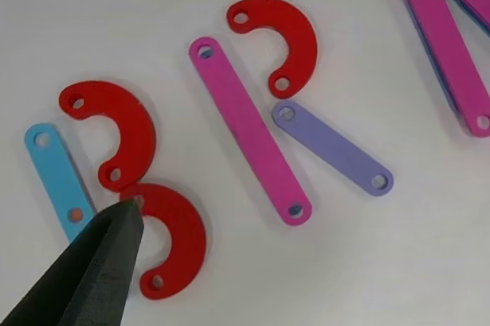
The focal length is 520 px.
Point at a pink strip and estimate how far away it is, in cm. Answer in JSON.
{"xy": [210, 61], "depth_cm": 31.5}
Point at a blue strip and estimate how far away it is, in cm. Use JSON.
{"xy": [44, 142], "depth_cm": 31.3}
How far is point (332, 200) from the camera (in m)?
0.320
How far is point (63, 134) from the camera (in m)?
0.318
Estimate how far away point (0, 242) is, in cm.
31.2
